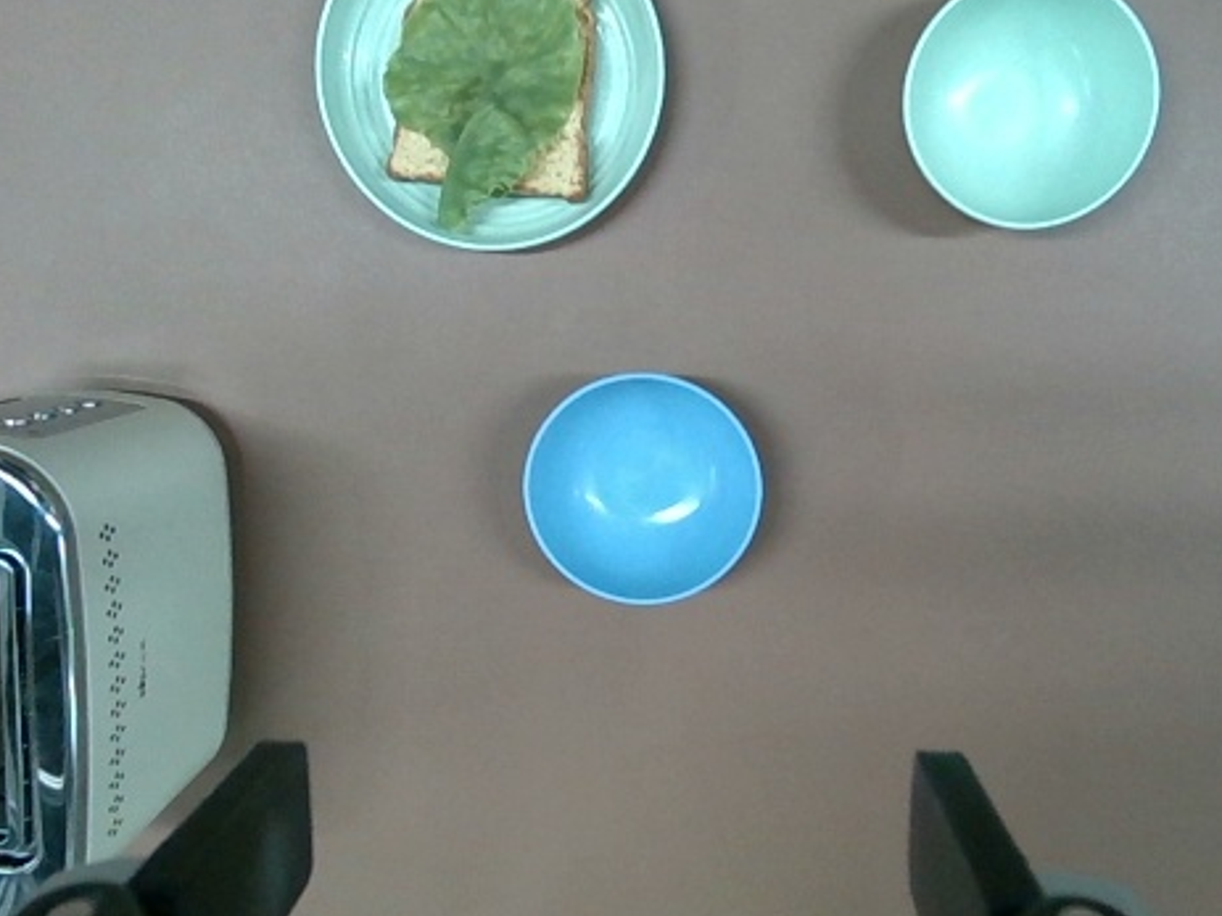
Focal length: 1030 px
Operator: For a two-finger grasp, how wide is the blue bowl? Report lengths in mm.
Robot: 139
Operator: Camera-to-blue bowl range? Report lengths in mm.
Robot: 627
